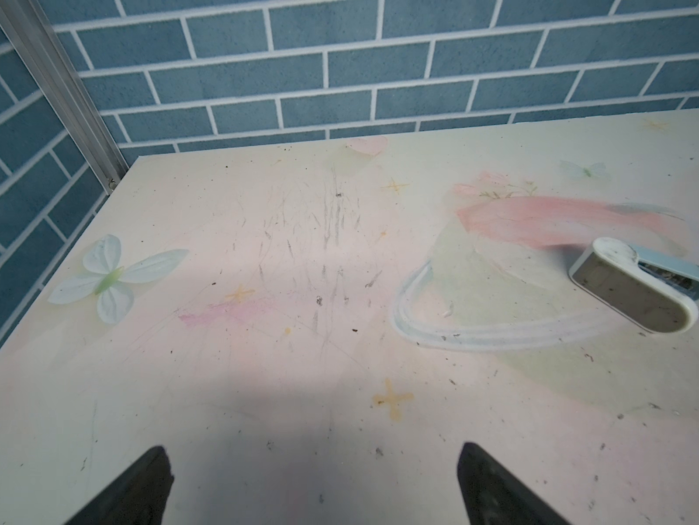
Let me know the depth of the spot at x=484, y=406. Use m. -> 0.173 m
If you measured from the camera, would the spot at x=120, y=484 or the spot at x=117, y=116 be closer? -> the spot at x=120, y=484
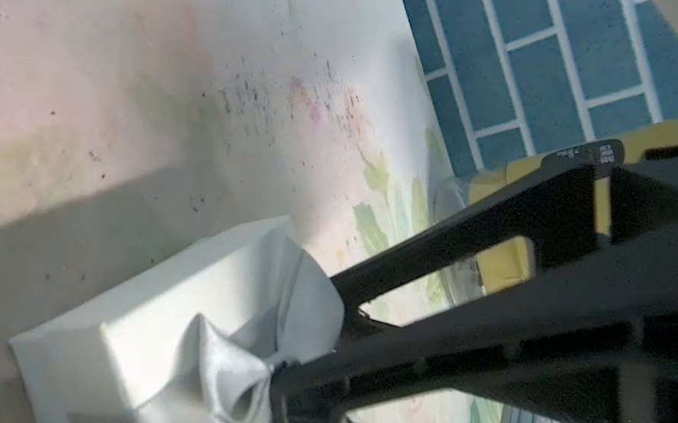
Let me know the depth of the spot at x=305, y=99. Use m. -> 0.244 m
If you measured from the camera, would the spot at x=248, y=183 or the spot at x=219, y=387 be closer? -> the spot at x=219, y=387
